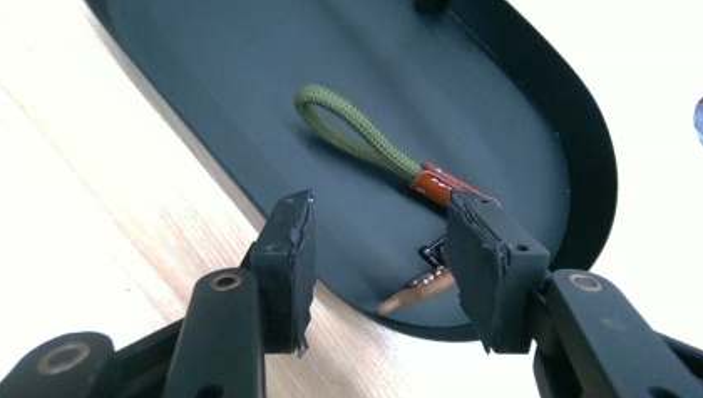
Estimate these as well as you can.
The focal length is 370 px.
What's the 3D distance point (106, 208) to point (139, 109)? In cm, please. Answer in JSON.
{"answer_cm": 5.1}

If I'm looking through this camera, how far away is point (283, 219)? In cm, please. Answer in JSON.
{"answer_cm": 8.5}

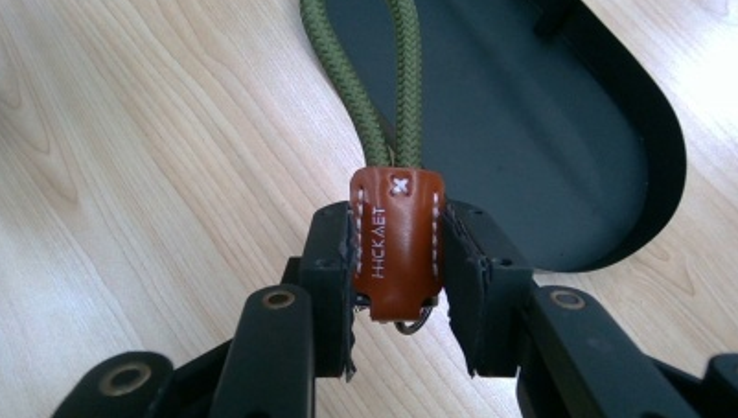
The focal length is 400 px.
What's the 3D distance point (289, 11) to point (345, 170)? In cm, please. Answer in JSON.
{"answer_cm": 12.5}

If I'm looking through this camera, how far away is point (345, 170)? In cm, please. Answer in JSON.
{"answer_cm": 26.2}

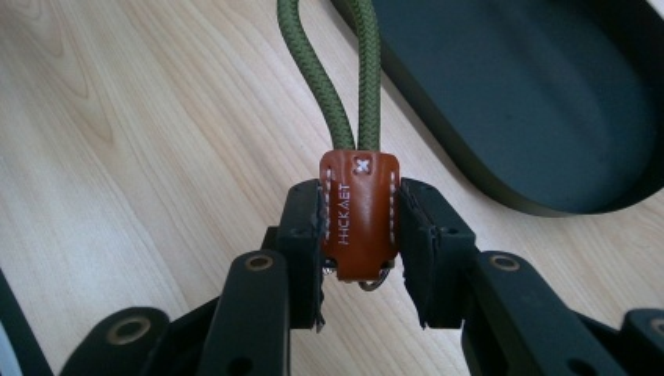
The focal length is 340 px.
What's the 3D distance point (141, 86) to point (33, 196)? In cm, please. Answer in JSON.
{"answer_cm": 10.2}

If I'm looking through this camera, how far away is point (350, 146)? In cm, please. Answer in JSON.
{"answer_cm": 9.6}

